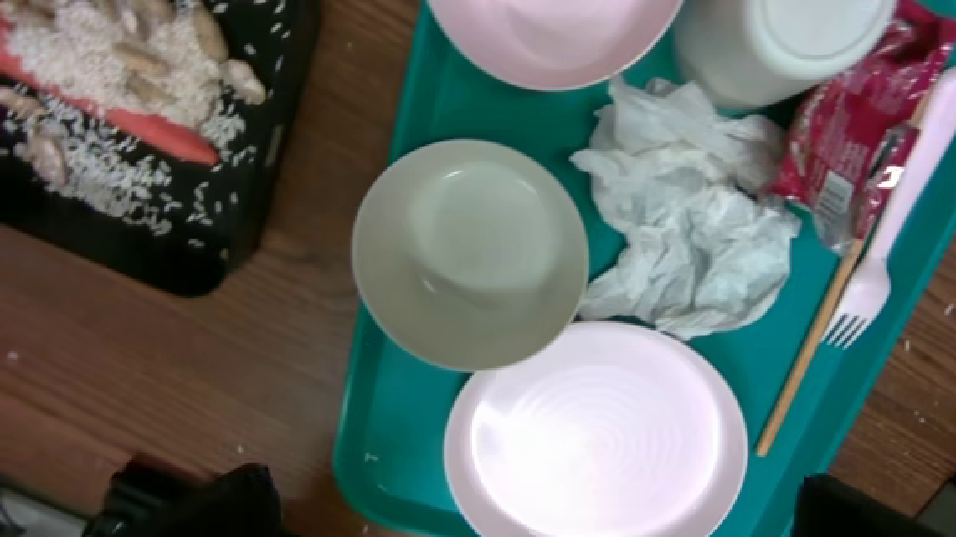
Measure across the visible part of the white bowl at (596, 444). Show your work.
Physical size ≈ 18.7 cm
Edges: (469, 522), (729, 388)
Apparent size = sqrt((729 - 469)^2 + (522 - 388)^2) = 292 px
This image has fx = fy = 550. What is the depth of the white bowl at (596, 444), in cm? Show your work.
Distance = focal length * physical size / apparent size = 550 * 18.7 / 292 = 35.2 cm
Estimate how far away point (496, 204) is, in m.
0.301
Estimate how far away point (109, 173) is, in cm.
31.2
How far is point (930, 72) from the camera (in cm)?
26.8
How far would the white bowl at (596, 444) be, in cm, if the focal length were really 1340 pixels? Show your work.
Distance = focal length * physical size / apparent size = 1340 * 18.7 / 292 = 85.8 cm
